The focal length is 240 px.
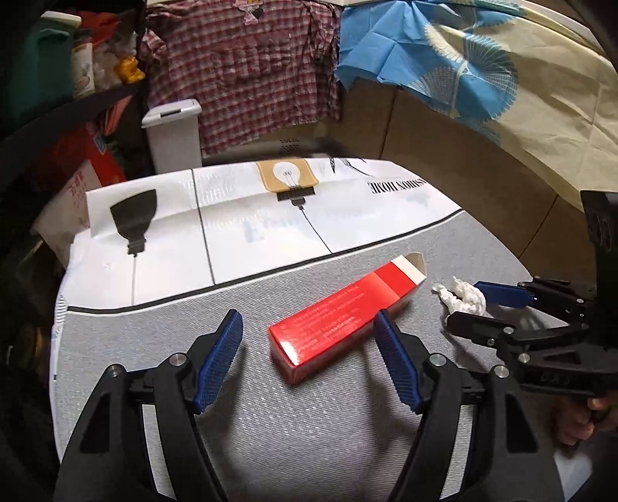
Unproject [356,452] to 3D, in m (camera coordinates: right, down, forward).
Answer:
(0.025, 0.107, 0.091)

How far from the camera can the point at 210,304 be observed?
0.490 feet

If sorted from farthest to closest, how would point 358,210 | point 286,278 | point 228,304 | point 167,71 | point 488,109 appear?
point 167,71 → point 488,109 → point 358,210 → point 286,278 → point 228,304

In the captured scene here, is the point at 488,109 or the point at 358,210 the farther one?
the point at 488,109

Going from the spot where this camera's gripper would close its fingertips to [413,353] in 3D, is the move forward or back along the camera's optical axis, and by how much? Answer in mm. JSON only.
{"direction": "back", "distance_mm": 51}

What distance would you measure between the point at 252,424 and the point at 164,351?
0.07 m

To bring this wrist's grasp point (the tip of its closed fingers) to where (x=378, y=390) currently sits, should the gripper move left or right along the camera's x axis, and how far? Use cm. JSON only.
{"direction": "right", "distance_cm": 4.1}

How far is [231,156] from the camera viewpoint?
94.3 cm

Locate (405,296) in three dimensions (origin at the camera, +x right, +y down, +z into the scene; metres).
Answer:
(0.060, 0.028, 0.137)

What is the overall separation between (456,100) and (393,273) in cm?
55.1

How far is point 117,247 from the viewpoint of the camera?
0.17m

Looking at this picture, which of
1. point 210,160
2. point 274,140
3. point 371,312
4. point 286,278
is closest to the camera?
point 371,312

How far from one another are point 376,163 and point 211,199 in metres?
0.22

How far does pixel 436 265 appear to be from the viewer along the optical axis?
19.6cm

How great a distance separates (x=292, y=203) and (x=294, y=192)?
0.01 metres

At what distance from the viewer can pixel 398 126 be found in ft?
2.25

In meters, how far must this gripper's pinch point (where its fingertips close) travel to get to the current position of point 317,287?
0.04

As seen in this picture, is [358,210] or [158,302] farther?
[358,210]

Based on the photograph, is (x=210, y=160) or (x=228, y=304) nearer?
(x=228, y=304)

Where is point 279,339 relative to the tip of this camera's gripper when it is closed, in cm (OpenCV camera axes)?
(-1.4, 0.7, -2.3)

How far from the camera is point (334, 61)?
0.73 meters

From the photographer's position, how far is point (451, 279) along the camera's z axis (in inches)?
7.24

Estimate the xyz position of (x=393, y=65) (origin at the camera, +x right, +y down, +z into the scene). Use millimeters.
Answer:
(252, -560, 520)

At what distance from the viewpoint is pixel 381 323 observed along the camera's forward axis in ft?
0.35

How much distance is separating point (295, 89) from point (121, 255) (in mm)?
951

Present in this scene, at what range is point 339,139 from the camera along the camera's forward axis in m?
1.00
